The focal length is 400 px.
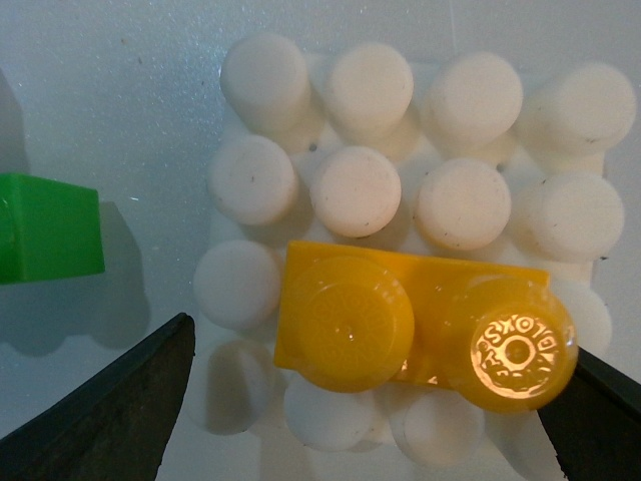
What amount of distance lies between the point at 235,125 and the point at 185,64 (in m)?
0.056

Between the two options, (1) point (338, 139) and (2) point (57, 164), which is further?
(2) point (57, 164)

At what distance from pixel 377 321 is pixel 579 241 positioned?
0.062 m

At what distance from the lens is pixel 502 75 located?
4.03 inches

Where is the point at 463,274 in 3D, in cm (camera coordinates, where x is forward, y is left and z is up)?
(8.7, -3.1, -0.6)

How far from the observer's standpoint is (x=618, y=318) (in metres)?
0.139

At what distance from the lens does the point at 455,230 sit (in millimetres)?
97

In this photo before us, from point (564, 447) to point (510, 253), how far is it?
0.047 meters

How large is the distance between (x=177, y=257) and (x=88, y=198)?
3.7 cm

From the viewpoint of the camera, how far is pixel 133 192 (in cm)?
15.0

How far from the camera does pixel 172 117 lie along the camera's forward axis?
0.493 ft

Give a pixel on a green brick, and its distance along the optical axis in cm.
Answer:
[46, 226], 11.9 cm

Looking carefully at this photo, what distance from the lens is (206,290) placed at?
10.1cm

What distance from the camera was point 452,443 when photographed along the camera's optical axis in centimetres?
9.4

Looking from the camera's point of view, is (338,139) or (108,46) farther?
(108,46)

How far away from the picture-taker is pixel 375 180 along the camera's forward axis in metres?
0.098

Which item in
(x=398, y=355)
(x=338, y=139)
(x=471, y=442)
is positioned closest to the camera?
(x=398, y=355)

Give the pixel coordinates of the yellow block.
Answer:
[421,325]

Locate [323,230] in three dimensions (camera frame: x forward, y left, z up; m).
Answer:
(0.111, -0.001, 0.004)
